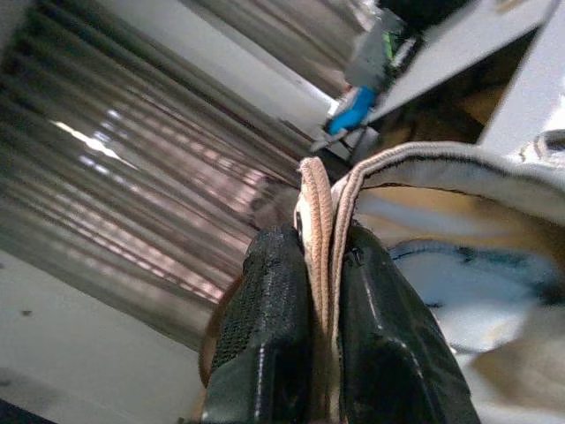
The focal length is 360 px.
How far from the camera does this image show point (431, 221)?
116mm

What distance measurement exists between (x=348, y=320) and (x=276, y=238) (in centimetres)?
2.3

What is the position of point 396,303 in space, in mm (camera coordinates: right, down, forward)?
(19, 15, 61)

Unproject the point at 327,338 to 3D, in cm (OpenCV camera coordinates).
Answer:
(0.8, 2.3, 6.5)

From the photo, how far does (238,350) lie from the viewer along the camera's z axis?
0.188ft

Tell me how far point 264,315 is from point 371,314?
0.018m

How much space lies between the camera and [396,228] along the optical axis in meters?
0.116

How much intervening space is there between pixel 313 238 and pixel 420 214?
5.5 centimetres

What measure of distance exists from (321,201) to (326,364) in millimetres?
32

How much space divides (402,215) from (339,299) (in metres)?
0.054

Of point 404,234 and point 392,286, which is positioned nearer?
point 392,286

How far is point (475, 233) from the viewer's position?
0.123 metres

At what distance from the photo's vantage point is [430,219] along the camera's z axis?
0.380 ft

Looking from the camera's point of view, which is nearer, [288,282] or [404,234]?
[288,282]

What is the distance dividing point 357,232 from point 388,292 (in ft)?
0.056

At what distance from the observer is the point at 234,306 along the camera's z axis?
0.216ft

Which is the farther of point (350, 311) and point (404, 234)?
point (404, 234)

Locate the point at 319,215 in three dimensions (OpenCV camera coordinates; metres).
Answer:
(0.007, 0.001, 0.075)

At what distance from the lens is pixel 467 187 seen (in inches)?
3.96

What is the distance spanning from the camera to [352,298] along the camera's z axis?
6.4cm

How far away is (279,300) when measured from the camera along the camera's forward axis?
0.203 ft
